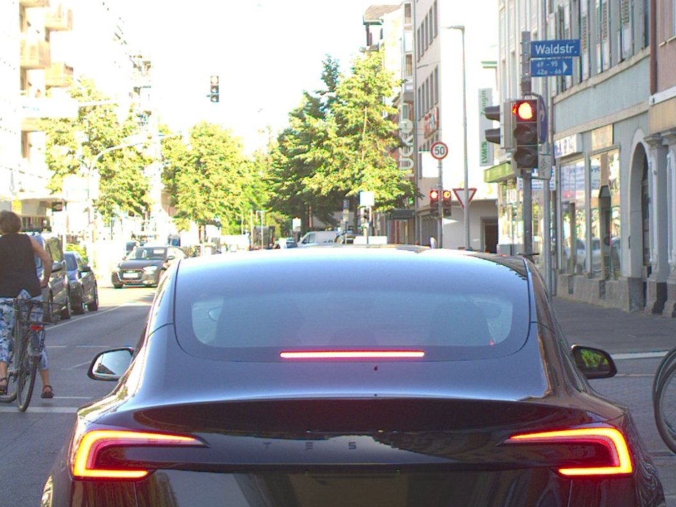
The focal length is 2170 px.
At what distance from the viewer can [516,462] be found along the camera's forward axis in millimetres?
5816

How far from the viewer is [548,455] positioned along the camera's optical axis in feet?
19.2

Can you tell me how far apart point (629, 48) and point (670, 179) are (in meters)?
6.36

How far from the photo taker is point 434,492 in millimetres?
5740

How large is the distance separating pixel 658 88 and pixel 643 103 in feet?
6.19

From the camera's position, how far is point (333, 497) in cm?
569

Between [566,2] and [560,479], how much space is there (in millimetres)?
51390

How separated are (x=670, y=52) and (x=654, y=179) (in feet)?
11.9

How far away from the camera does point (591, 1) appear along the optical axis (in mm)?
51000

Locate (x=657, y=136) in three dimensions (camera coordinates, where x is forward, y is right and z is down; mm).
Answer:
(41897, 6158, -2232)

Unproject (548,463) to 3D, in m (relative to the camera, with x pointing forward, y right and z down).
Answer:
(5.82, 0.56, 0.56)

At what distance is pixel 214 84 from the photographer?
64.5m

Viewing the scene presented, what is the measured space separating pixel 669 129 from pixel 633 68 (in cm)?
446

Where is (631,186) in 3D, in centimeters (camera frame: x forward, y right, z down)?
(4886, 659, -148)

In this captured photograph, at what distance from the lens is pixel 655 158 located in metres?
42.5

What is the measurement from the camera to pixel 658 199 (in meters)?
43.0

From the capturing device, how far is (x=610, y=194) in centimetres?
4870
